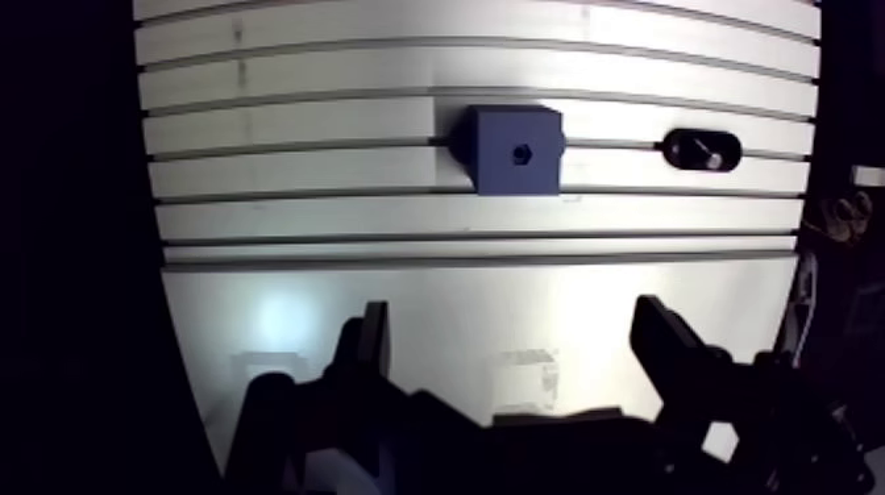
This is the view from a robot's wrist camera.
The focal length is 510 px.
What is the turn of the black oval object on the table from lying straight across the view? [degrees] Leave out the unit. 3
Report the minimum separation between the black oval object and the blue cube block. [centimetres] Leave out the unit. 14.2
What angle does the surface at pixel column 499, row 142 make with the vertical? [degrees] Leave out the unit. 90
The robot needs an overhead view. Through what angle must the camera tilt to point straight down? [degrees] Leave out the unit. 19
